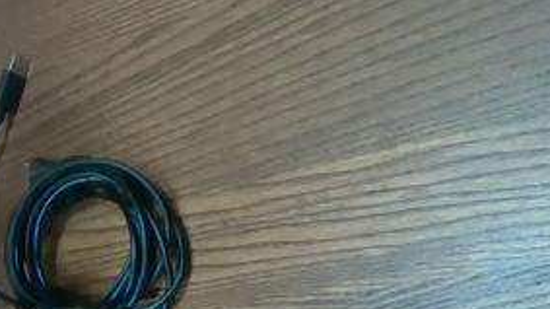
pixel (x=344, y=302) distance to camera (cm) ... 32
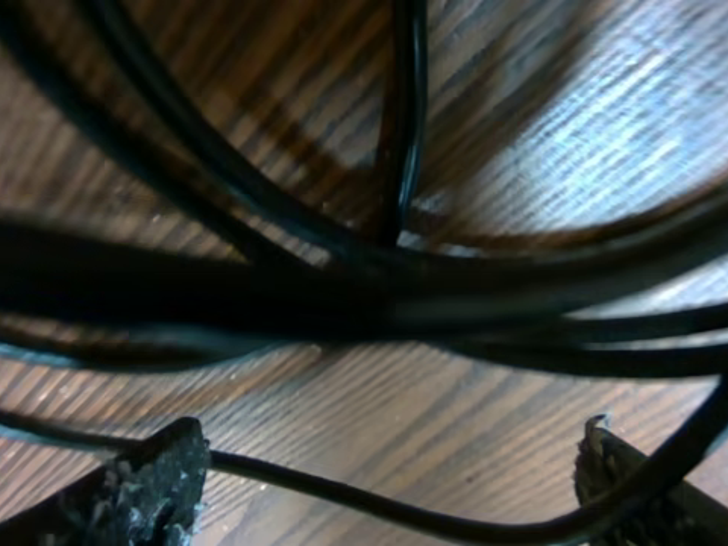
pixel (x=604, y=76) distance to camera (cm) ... 7
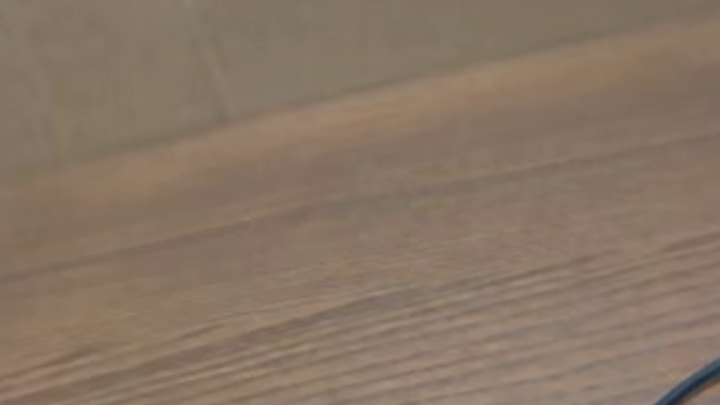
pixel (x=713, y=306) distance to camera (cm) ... 35
